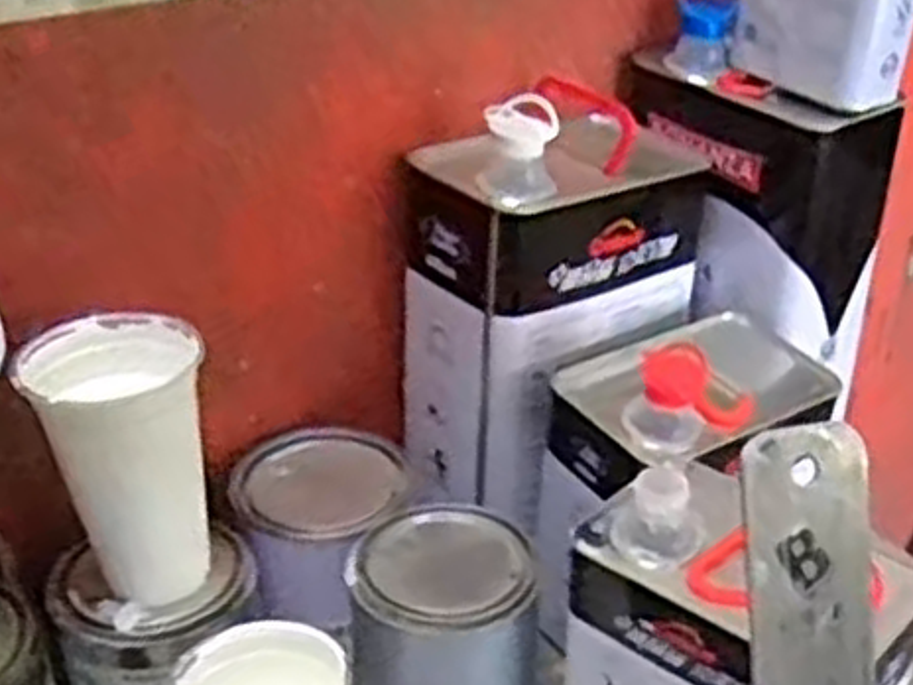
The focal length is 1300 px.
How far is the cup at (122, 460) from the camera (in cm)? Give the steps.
Endpoints: (69, 320), (198, 590)
Actual size ≈ 15.6 cm
Apparent size = √((198 − 69)² + (590 − 320)²) = 299 px
Depth = focal length × actual size ÷ apparent size = 1300 × 15.6 ÷ 299 = 67.8 cm
